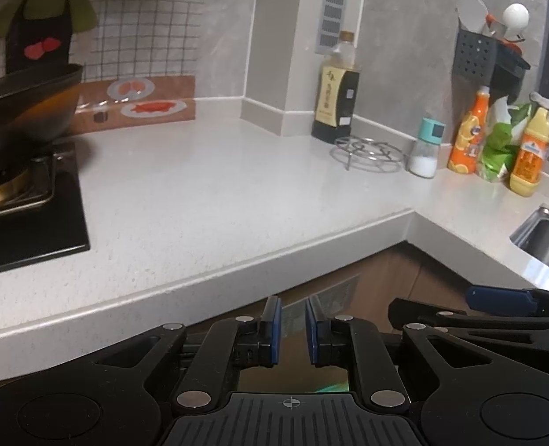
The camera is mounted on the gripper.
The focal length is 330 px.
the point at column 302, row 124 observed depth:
763 millimeters
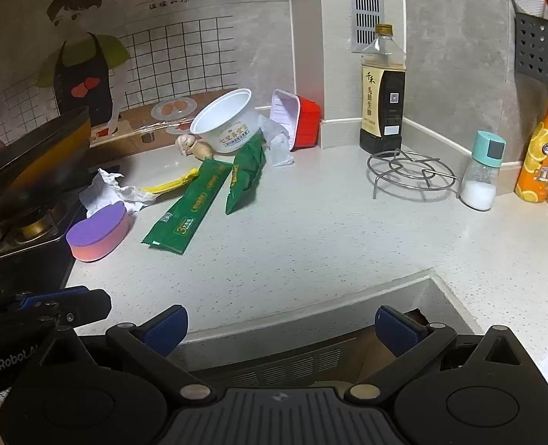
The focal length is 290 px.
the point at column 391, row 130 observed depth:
502 millimeters
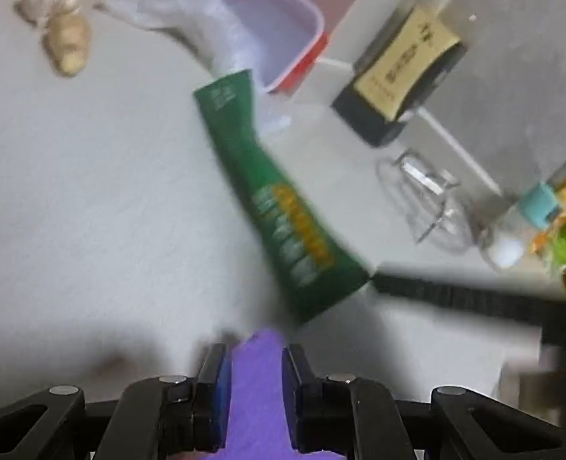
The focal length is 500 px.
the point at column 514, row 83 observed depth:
602 millimeters
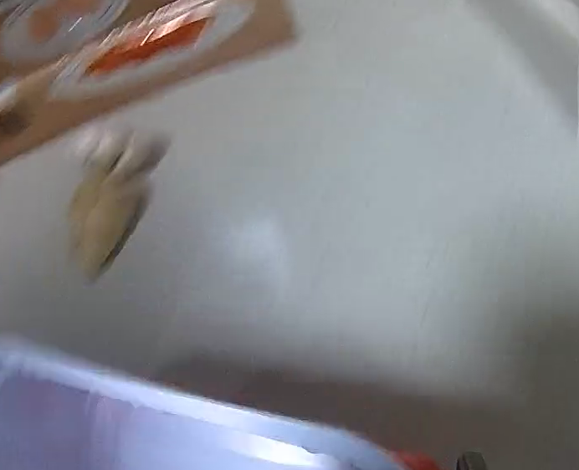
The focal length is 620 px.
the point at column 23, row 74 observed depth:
467 millimeters
